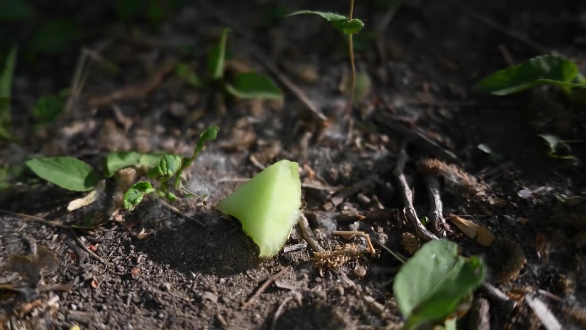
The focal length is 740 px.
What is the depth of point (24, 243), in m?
0.279
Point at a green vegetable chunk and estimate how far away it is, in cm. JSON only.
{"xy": [267, 206], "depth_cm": 27.1}
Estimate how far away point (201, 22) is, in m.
0.381
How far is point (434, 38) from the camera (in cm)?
36.1
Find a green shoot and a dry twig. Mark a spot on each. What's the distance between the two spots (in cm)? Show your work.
Green shoot: pixel (198, 148), depth ≈ 29.0 cm
Dry twig: pixel (409, 198), depth ≈ 28.8 cm
Offset across the image ≈ 8.5 cm
Depth offset = 29.0 - 28.8 = 0.2 cm
Straight-line distance = √(offset across the image² + depth offset²) = √(8.5² + 0.2²) = 8.5 cm
